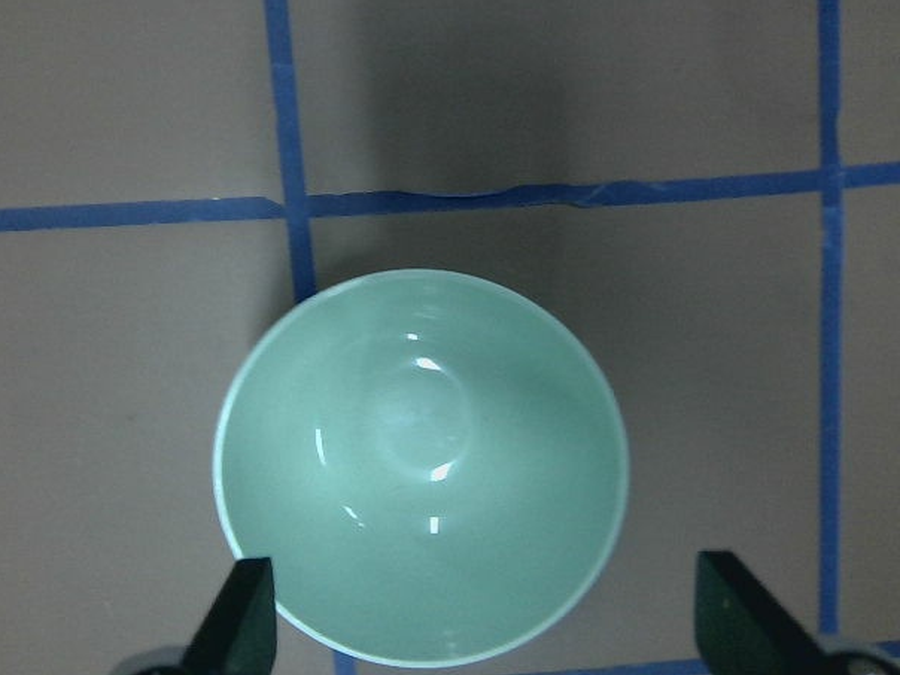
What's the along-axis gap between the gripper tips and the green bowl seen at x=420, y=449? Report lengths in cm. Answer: 14.5 cm
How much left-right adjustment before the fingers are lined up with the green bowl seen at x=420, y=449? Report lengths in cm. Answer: left 1.6 cm
